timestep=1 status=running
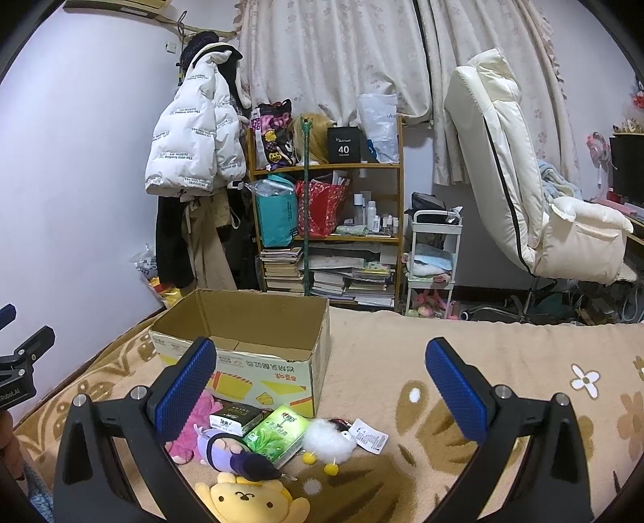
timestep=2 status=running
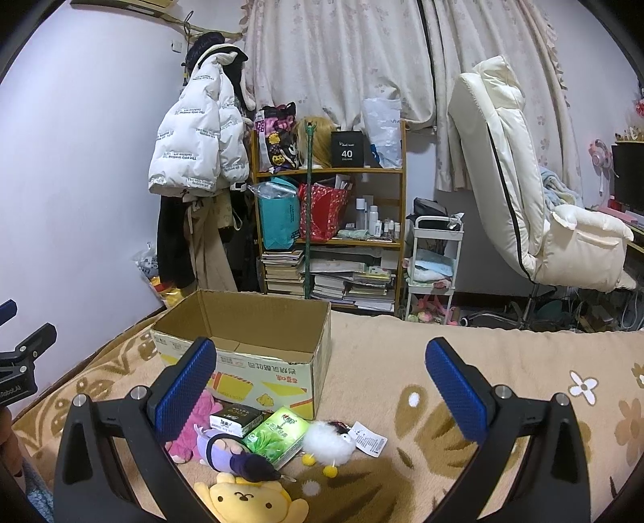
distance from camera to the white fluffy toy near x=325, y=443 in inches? It's 8.6 inches away.
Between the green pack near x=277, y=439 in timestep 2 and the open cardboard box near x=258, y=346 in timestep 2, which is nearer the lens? Closer: the green pack
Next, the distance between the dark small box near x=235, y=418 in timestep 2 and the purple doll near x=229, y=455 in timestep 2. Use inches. Straight line: 2.3 inches.
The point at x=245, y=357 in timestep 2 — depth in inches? It's 10.3 inches away.
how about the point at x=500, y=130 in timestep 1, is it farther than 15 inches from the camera yes
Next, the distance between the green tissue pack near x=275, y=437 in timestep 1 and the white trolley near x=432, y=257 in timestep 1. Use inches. I'd say 36.9 inches.
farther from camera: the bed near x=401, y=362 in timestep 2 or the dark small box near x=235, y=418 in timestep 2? The bed, it's more distant.
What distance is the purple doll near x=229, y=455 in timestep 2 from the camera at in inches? 7.5 inches or so.
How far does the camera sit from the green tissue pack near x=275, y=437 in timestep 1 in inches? Around 9.1 inches.
